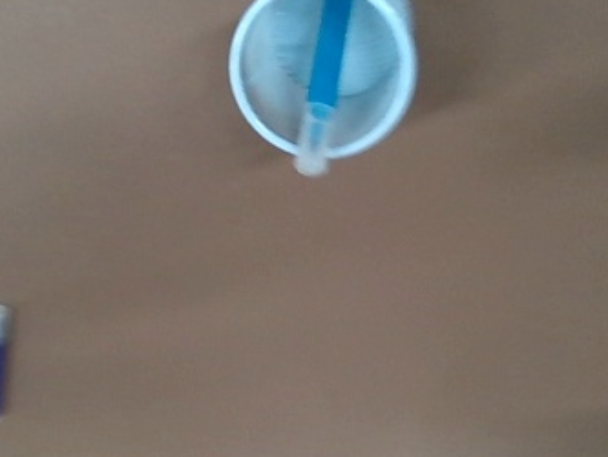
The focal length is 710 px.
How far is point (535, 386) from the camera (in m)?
0.51
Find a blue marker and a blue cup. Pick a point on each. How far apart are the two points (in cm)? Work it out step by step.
Blue marker: at (331, 50), depth: about 37.2 cm
Blue cup: at (271, 72), depth: about 40.8 cm
Gap across the image: about 3.0 cm
Depth gap = 40.8 - 37.2 = 3.6 cm
Straight-line distance = sqrt(gap across the image^2 + depth gap^2) = sqrt(3.0^2 + 3.6^2) = 4.7 cm
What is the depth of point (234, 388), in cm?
58.2
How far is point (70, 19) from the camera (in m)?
0.46
